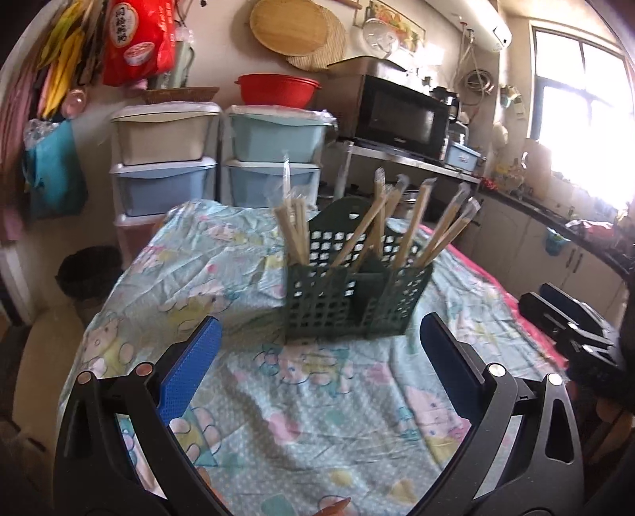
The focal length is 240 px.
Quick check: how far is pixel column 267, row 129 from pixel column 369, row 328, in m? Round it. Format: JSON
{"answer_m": 0.61}
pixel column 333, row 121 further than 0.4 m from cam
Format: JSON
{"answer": true}
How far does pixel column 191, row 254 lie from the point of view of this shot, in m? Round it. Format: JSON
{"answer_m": 0.41}
